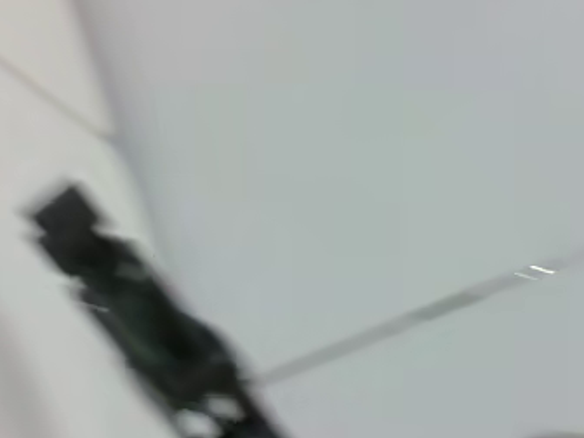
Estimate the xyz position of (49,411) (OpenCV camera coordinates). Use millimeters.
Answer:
(-108, 86, 467)

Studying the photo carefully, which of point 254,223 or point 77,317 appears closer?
point 77,317

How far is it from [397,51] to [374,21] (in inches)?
0.97

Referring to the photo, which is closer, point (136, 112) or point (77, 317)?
point (77, 317)

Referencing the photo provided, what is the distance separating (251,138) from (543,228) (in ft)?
0.642

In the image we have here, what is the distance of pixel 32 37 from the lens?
689mm

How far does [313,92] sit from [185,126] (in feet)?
0.289

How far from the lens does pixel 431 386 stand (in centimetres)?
65.9

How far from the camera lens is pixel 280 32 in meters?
0.705

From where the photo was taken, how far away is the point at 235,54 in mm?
709

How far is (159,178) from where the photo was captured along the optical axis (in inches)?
27.78

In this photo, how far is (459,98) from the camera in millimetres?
681

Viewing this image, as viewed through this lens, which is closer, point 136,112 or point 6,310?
point 6,310

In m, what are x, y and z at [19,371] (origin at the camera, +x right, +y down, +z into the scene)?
(-0.118, 0.066, 0.454)

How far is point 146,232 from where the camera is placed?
702 millimetres

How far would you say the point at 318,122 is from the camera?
69.4cm

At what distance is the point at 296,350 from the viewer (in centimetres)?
67.4

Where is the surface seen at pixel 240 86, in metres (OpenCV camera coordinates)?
(-0.034, -0.088, 0.705)

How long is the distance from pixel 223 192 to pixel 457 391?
0.199 metres

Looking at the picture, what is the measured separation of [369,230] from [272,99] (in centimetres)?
10.8
